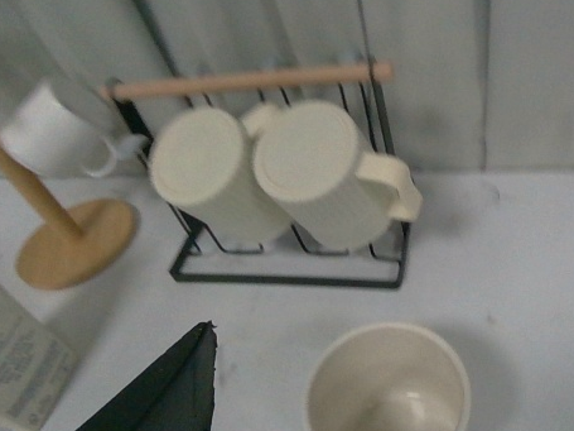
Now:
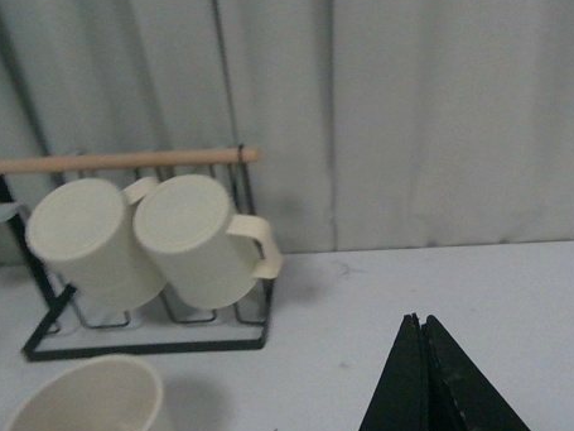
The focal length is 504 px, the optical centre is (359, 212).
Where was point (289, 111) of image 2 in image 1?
[432, 9]
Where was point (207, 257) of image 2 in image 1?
[334, 204]
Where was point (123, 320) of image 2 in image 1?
[256, 246]
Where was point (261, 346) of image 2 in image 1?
[397, 288]
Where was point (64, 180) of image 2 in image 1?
[189, 101]
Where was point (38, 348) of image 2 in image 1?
[183, 269]
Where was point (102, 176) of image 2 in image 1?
[222, 103]
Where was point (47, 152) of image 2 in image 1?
[170, 65]
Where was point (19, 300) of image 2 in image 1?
[166, 214]
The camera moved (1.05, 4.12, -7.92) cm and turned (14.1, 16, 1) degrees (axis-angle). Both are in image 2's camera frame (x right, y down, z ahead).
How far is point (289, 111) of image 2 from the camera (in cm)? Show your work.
Match in image 1: (432, 9)
Lens distortion: small
With the camera's turn undone = (432, 9) rotated by (-14.1, -16, -1) degrees = (287, 143)
Parallax in y = 143 - 111 = 32 px
Pixels from centre = 143 - 212 = -69 px
Depth = (focal length * move down - pixels from centre * move ahead) / parallax = (504 * 4.12 - (-69) * (-7.92)) / 32 = (2076.48 - 546.48) / 32 = 1530 / 32 = 47.8 cm
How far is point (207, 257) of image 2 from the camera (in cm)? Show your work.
Match in image 1: (334, 204)
Lens distortion: small
With the camera's turn undone = (334, 204) rotated by (-14.1, -16, -1) degrees = (184, 336)
Parallax in y = 336 - 257 = 79 px
Pixels from centre = 336 - 212 = 124 px
Depth = (focal length * move down - pixels from centre * move ahead) / parallax = (504 * 4.12 - 124 * (-7.92)) / 79 = (2076.48 - (-982.08)) / 79 = 3058.56 / 79 = 38.7 cm
